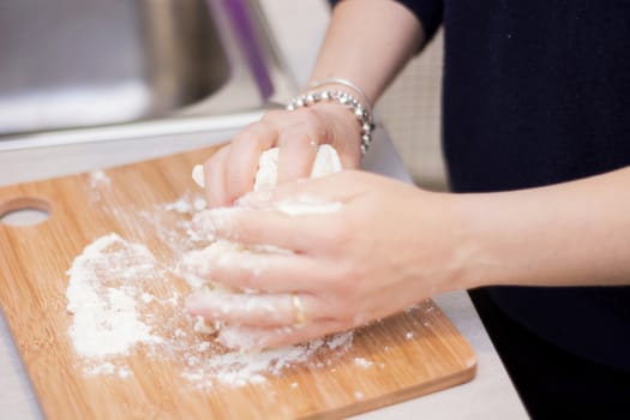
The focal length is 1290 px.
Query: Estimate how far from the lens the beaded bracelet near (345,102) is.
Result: ~0.931 m
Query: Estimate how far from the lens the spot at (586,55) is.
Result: ~0.876 m
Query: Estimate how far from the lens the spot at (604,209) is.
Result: ~0.775 m
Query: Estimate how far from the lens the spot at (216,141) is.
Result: ~1.009 m
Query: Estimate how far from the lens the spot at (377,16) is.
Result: ~0.984 m
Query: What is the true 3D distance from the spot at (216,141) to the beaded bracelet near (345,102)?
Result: ~0.128 m
